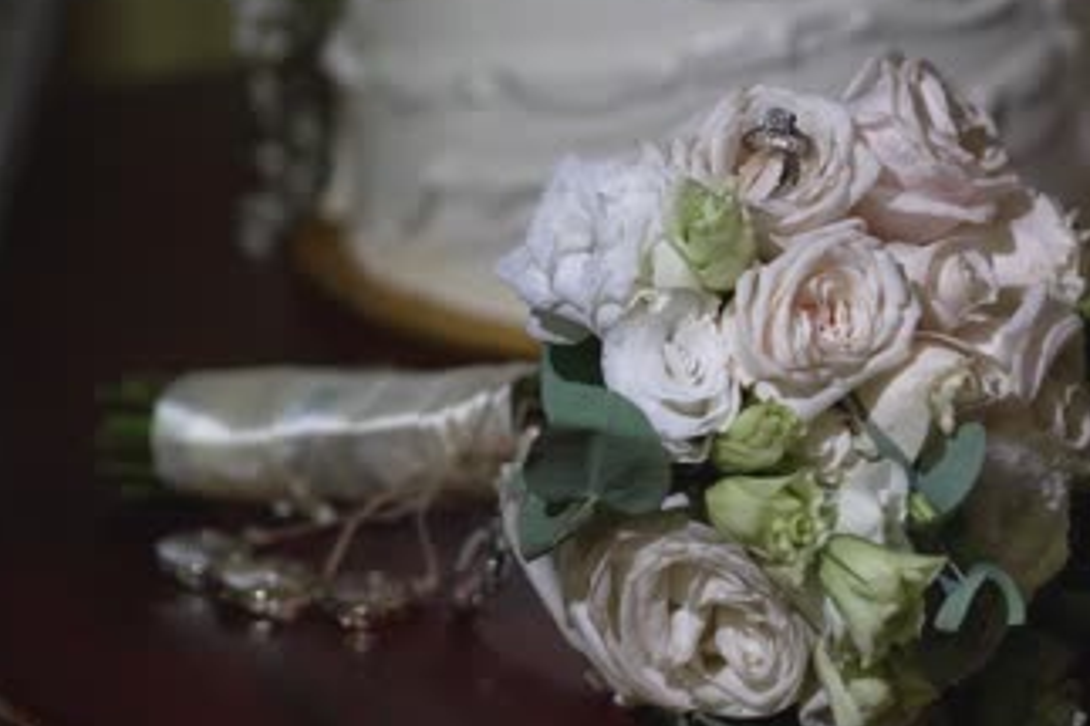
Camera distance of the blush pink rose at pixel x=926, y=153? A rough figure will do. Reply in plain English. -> About 976 mm from the camera.
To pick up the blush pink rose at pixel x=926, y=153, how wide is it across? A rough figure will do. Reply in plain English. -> I'd estimate 50 mm.
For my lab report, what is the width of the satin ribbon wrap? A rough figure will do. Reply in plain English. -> Roughly 41 mm.
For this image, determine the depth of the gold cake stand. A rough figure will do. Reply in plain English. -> I'd say 1352 mm.
